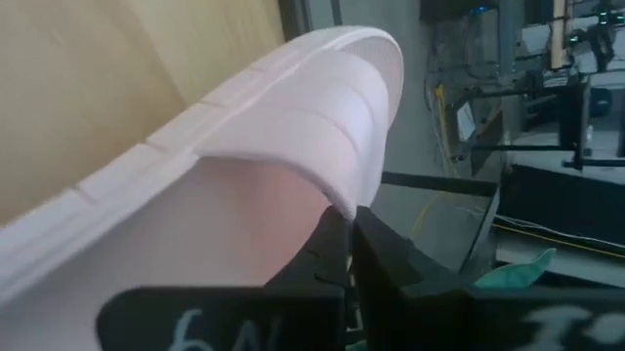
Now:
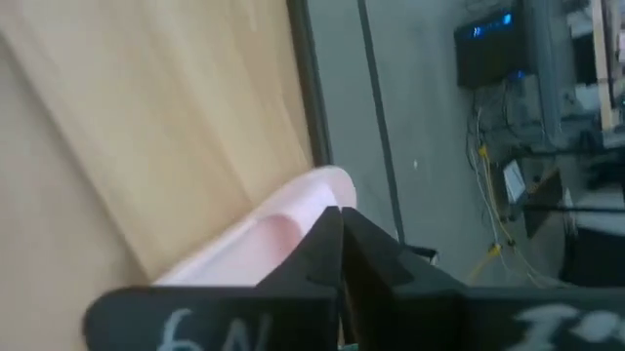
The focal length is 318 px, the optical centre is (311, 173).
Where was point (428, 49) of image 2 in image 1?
out of view
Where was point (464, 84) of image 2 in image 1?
[425, 17]
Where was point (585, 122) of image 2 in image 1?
[535, 61]
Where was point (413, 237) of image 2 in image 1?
hidden
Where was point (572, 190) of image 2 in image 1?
[511, 131]
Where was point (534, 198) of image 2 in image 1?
[481, 139]
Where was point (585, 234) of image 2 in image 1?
[520, 170]
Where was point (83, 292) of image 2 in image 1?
out of view
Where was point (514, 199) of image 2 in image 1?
[465, 138]
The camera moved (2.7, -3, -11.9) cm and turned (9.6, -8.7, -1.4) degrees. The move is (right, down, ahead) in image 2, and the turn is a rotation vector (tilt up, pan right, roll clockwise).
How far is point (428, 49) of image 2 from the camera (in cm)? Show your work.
Match in image 1: out of view, so can't triangulate
Depth: about 210.0 cm
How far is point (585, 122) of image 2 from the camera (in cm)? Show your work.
Match in image 1: (535, 61)
Lens distortion: small
With the camera's turn undone = (535, 61) rotated by (-9.6, 8.7, 1.4) degrees = (606, 114)
Parallax in x = 606 - 585 = 21 px
Pixels from centre = 606 - 311 = 295 px
Depth = (focal length * move right - pixels from centre * move ahead) / parallax = (318 * 2.7 - 295 * (-11.9)) / 21 = (858.6 - (-3510.5)) / 21 = 4369.1 / 21 = 208.1 cm
